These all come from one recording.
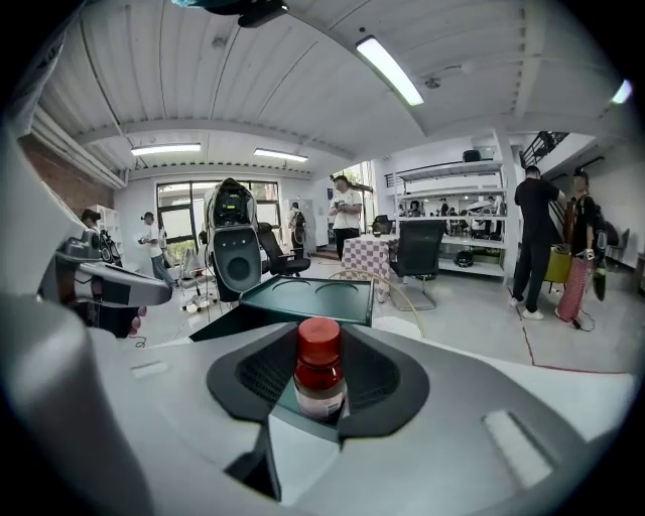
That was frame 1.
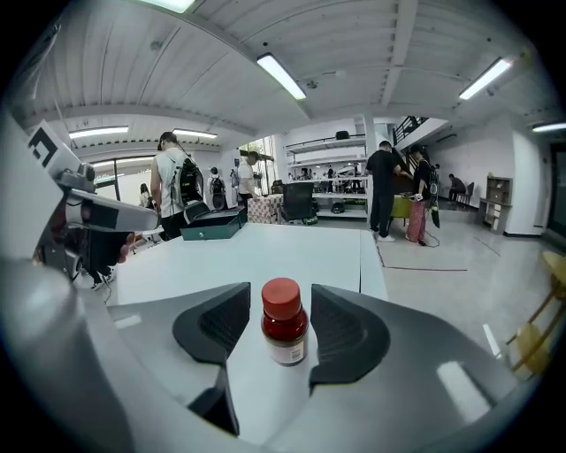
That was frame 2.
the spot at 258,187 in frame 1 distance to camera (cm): 449
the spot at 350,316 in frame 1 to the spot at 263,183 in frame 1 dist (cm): 530
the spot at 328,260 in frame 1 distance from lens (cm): 415
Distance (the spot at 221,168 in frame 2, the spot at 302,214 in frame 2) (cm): 455
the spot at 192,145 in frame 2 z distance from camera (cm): 392
